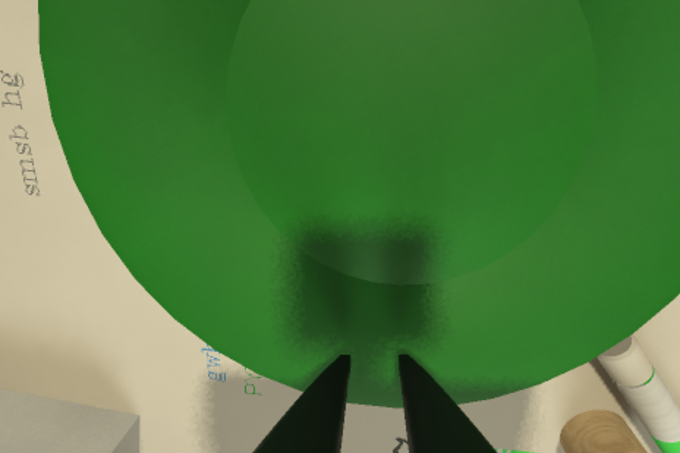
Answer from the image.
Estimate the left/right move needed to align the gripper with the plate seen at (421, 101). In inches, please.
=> 0.5 in right
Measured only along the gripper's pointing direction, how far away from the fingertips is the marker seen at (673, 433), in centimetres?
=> 1.0 cm
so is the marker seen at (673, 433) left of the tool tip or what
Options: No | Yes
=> No
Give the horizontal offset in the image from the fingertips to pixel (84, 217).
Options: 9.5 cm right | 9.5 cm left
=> 9.5 cm left
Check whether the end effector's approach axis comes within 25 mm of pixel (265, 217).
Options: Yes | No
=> No
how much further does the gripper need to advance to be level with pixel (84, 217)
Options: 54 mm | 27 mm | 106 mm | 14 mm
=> 14 mm
